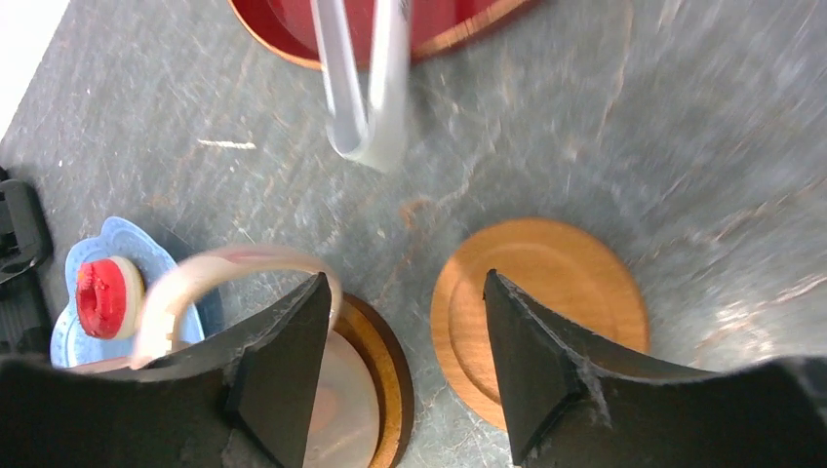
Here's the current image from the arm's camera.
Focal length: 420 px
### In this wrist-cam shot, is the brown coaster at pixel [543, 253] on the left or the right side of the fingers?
Right.

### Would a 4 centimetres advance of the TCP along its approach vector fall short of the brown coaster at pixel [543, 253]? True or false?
False.

